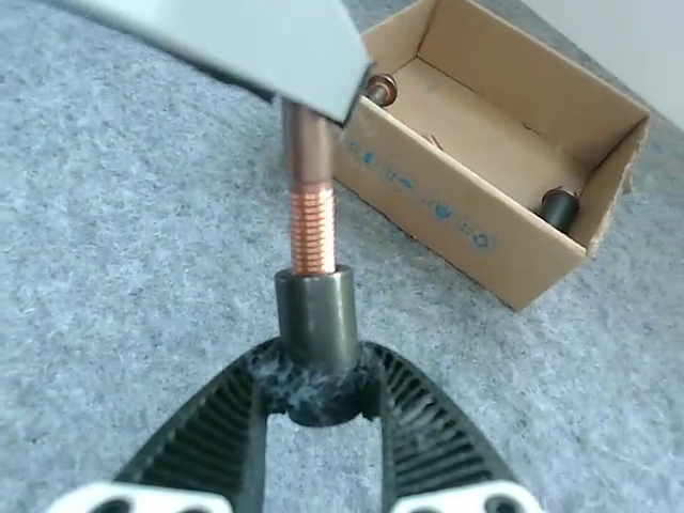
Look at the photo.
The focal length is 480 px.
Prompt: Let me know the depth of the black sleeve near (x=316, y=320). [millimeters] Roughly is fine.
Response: about 98 millimeters

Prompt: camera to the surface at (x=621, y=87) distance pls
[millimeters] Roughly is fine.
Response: about 421 millimeters

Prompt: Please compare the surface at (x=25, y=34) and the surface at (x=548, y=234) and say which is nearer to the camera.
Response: the surface at (x=548, y=234)

